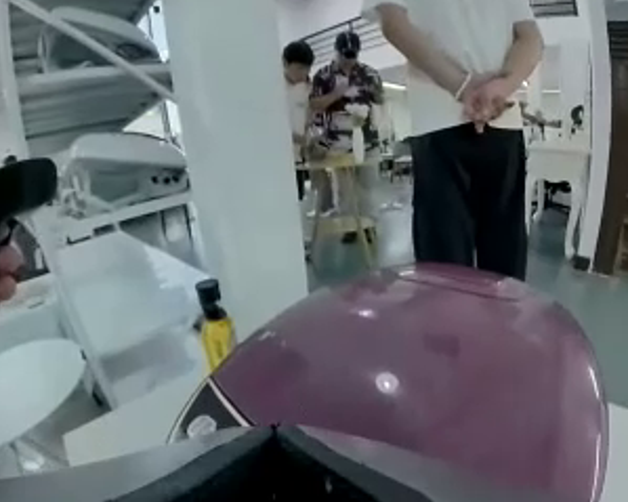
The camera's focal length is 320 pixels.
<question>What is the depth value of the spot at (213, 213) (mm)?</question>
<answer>about 855 mm</answer>
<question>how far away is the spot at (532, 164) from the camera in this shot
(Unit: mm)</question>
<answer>about 2048 mm</answer>
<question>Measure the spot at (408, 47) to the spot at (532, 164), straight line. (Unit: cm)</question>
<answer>about 185 cm</answer>
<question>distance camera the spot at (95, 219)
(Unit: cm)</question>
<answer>about 77 cm</answer>
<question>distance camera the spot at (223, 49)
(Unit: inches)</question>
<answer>about 28 in</answer>
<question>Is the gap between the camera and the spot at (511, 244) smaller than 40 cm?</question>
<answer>no</answer>
